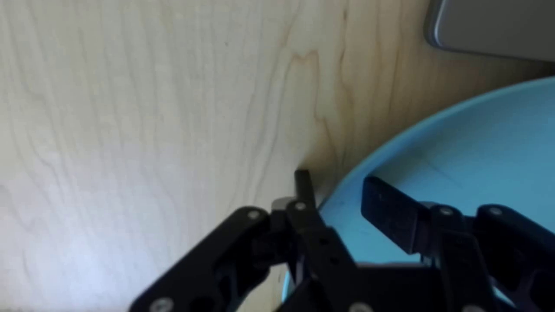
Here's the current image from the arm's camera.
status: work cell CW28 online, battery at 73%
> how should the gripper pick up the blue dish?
pinch its rim gently and keep it level
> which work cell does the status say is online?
the work cell online is CW28.
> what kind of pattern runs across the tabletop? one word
woodgrain
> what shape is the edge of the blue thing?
curved, like part of a circle
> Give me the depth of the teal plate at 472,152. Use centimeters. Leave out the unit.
15.3
